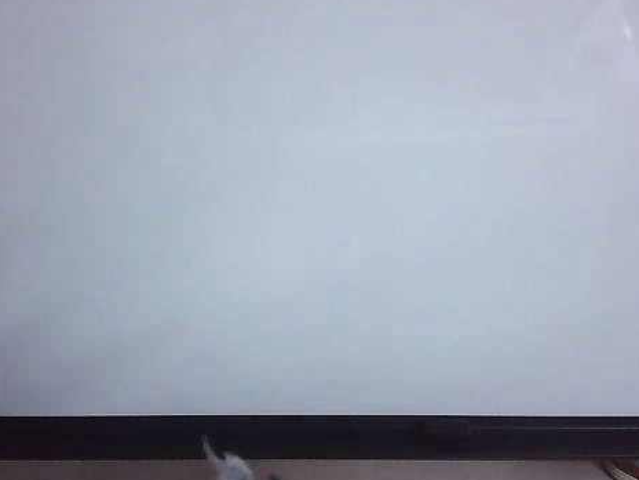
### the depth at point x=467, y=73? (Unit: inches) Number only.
15.2

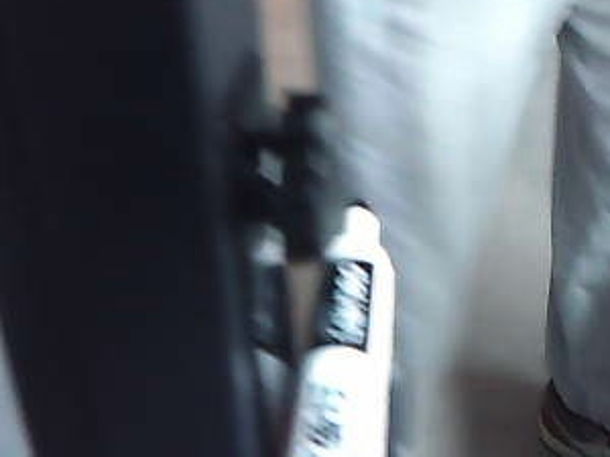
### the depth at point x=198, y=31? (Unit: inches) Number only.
3.9

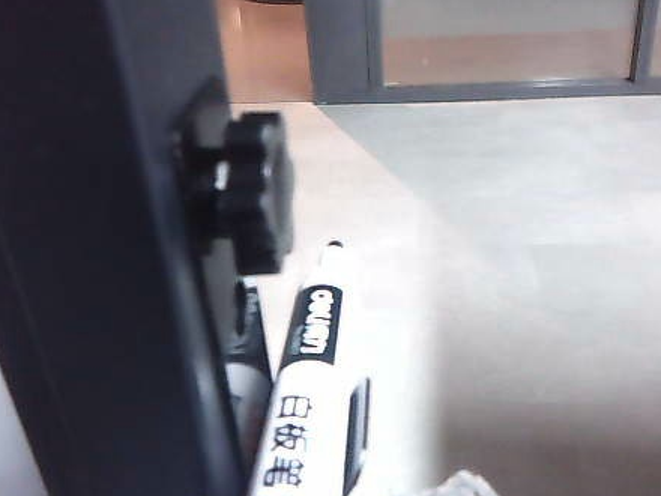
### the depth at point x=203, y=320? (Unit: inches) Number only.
3.6

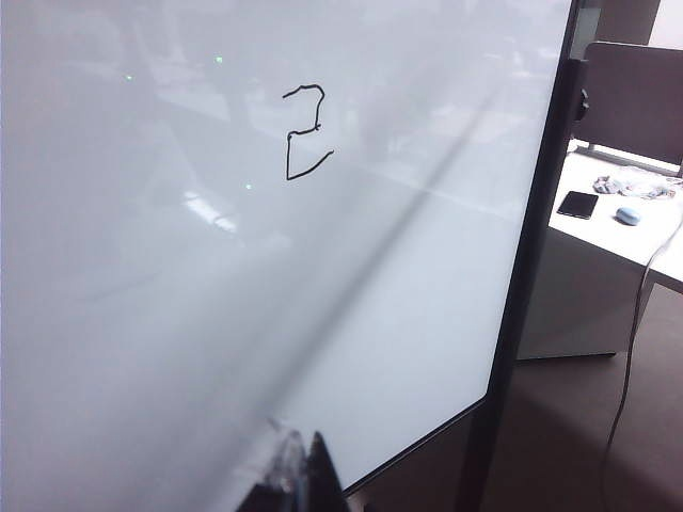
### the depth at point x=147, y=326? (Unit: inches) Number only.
12.9

